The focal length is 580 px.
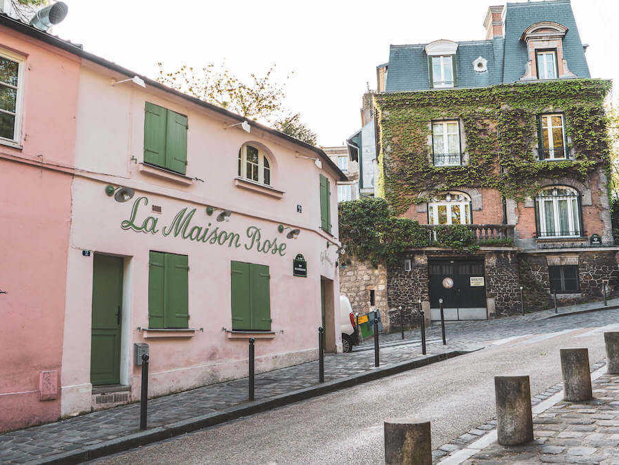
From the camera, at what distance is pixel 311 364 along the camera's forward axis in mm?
13649

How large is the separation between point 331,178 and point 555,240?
1390cm

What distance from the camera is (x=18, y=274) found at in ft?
27.2

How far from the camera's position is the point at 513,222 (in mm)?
26614

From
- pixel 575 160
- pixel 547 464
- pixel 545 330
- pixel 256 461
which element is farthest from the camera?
pixel 575 160

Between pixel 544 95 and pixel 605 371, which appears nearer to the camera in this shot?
pixel 605 371

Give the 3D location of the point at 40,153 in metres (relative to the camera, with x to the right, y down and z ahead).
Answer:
(-4.13, -1.21, 8.83)

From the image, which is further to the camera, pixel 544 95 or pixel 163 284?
pixel 544 95

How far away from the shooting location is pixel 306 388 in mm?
10039

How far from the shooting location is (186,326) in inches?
431

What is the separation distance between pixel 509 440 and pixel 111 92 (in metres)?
8.43

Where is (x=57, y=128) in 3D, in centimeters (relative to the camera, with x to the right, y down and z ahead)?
(-402, -166, 919)

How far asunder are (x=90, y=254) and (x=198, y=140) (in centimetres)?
360

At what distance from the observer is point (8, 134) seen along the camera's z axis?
857cm

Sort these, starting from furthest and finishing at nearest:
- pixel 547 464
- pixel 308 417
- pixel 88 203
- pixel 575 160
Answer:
1. pixel 575 160
2. pixel 88 203
3. pixel 308 417
4. pixel 547 464

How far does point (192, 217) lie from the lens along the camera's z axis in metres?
11.5

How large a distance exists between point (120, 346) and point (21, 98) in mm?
4327

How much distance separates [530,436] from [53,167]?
7.60m

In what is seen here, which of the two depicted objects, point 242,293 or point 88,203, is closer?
point 88,203

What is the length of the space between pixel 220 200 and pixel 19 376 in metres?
5.36

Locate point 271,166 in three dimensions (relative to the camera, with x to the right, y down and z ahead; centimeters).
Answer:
(-93, -161, 1403)

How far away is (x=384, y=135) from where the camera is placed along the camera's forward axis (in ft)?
91.9

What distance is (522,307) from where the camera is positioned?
24.9 meters
